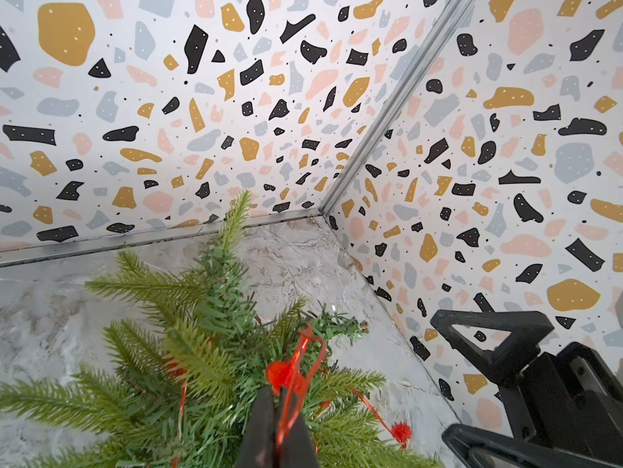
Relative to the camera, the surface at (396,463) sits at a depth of 187 mm.
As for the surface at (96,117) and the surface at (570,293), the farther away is the surface at (570,293).
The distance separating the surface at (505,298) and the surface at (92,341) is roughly 758 mm.
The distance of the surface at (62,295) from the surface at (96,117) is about 268 mm.
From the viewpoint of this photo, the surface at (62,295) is 430 mm away.
